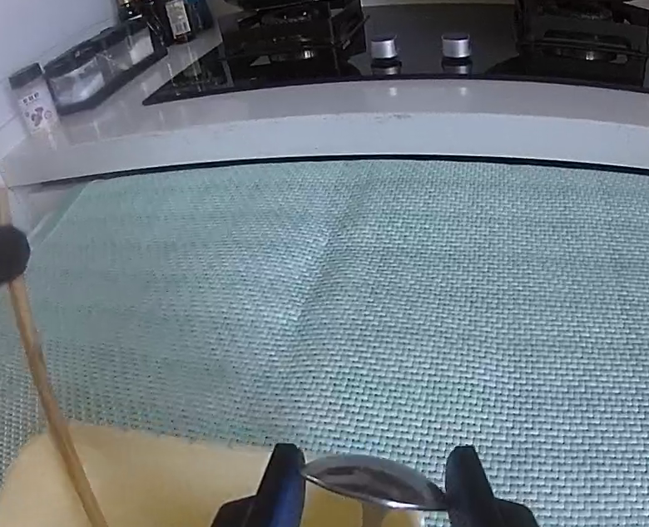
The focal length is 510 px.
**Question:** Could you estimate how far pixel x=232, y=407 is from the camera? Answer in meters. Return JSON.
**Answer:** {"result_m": 0.327}

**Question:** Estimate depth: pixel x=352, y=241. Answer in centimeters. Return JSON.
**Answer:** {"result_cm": 43.7}

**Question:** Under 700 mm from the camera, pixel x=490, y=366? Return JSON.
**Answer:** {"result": true}

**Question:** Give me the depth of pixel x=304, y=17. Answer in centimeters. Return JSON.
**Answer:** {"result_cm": 69.9}

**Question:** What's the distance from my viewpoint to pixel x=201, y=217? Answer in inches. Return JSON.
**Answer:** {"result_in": 19.9}

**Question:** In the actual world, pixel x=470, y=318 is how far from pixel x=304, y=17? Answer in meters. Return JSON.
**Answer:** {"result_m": 0.553}

